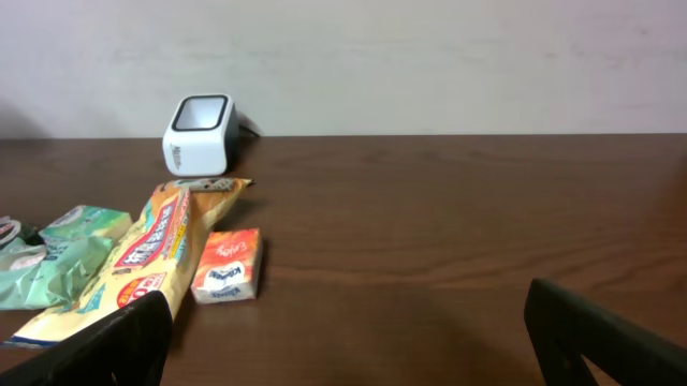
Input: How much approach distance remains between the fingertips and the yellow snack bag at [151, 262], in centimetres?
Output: Projected onto the approach axis, the distance from the fingertips to the yellow snack bag at [151, 262] comes to 17.3 centimetres.
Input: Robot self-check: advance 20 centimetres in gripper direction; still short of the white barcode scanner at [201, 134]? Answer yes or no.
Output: Yes
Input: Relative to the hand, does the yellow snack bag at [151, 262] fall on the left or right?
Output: The side of the gripper that the yellow snack bag at [151, 262] is on is the left.
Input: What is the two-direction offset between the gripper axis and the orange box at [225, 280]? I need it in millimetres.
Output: Aligning the claw with the orange box at [225, 280] in gripper coordinates takes 98 millimetres to the left and 119 millimetres down.
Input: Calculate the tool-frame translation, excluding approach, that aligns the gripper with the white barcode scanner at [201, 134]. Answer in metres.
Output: The alignment correction needed for the white barcode scanner at [201, 134] in the gripper frame is 0.196 metres to the left and 0.057 metres down.
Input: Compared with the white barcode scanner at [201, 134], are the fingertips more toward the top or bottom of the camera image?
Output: The fingertips are nearer the bottom of the camera image than the white barcode scanner at [201, 134].
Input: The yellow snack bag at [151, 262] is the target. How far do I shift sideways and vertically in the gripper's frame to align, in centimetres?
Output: To center the yellow snack bag at [151, 262] on the tool axis, the gripper moves 16.3 centimetres to the left and 10.8 centimetres down.
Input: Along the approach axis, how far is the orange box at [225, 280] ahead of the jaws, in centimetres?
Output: Measured along the approach axis, the fingertips are short of the orange box at [225, 280] by 16.3 centimetres.
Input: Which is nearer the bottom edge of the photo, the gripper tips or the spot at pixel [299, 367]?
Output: The spot at pixel [299, 367] is closer to the bottom edge than the gripper tips.
